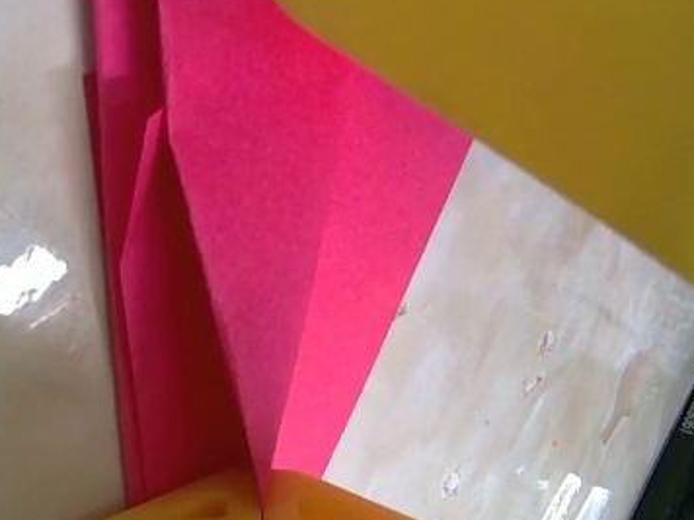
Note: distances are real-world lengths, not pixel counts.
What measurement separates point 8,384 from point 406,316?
7.2 centimetres

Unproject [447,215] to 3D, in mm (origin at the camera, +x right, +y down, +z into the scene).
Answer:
(16, -7, 129)

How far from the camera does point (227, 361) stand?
0.280ft

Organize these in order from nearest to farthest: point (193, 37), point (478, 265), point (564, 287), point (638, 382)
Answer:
point (193, 37)
point (478, 265)
point (564, 287)
point (638, 382)

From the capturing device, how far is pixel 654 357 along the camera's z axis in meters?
0.299

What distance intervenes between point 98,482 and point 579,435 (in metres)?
0.184

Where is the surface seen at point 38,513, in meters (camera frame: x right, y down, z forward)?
(-0.030, 0.024, 0.071)

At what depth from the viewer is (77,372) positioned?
7.1 cm

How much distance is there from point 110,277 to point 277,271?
0.021 metres

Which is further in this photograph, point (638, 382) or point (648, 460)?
point (648, 460)

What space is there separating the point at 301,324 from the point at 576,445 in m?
0.163

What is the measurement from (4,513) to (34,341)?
0.016 metres

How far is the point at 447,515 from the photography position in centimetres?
16.1

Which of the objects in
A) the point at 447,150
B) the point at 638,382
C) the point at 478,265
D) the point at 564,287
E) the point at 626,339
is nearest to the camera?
the point at 447,150

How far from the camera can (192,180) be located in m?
0.074

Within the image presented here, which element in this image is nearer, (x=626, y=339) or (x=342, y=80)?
(x=342, y=80)

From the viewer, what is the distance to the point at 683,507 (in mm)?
373

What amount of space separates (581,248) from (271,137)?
131mm

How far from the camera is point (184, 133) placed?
7.1 cm

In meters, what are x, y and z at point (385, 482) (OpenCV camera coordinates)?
(0.006, 0.038, 0.133)

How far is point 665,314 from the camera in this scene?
29.8cm

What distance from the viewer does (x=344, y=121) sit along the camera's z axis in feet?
0.299

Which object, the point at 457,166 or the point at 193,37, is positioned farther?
the point at 457,166
